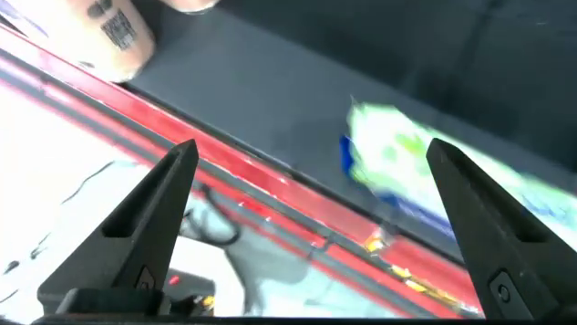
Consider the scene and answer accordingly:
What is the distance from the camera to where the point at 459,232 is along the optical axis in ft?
0.34

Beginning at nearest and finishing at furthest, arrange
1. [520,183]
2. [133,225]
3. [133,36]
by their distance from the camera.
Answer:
[133,225]
[520,183]
[133,36]

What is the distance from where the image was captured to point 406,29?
35.5cm

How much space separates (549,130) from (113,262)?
40.2 centimetres

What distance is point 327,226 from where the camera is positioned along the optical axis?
31.0 centimetres

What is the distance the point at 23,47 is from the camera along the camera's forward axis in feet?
1.18

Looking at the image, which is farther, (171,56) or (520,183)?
(171,56)

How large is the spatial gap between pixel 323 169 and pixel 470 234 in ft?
0.68

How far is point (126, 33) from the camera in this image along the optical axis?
0.966 feet

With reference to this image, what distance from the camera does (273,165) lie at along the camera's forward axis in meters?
0.30

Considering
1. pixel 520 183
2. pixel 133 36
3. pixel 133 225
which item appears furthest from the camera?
pixel 133 36

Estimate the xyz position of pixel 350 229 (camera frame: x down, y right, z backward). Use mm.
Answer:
(65, 59, -293)

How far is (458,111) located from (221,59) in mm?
263

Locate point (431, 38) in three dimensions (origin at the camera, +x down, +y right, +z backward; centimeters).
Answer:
(-14.4, 16.5, -35.2)

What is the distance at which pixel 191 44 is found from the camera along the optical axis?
0.34 m

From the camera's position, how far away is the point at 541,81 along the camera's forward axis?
332 millimetres

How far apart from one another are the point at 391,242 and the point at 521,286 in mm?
217

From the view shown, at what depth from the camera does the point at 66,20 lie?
23.7cm

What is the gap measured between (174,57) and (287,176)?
0.19 m

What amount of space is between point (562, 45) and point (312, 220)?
0.34m

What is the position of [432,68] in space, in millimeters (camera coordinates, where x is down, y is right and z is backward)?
(-106, 160, -340)

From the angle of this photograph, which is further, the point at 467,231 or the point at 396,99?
the point at 396,99

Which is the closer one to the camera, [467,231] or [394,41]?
[467,231]
